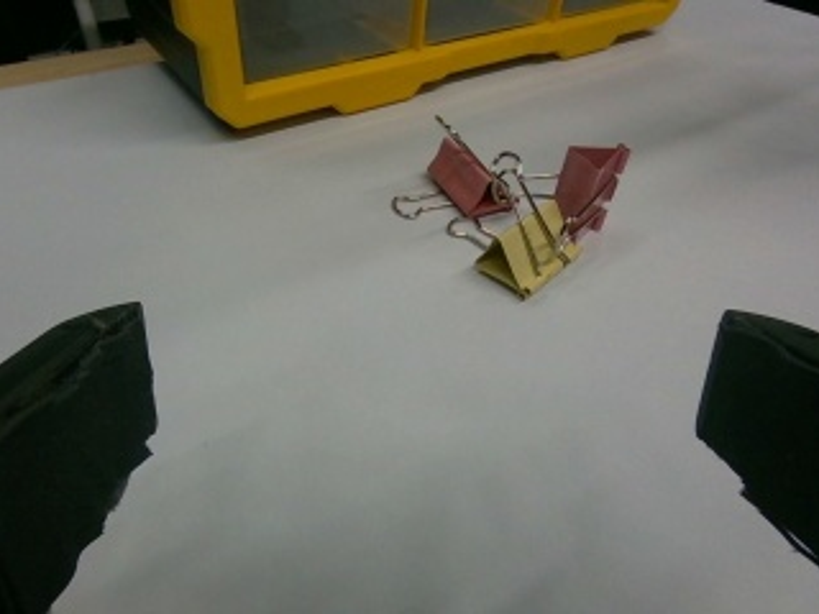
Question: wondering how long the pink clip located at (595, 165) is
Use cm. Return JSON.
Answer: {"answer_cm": 3.8}

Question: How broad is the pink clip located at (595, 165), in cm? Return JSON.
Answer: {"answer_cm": 2.4}

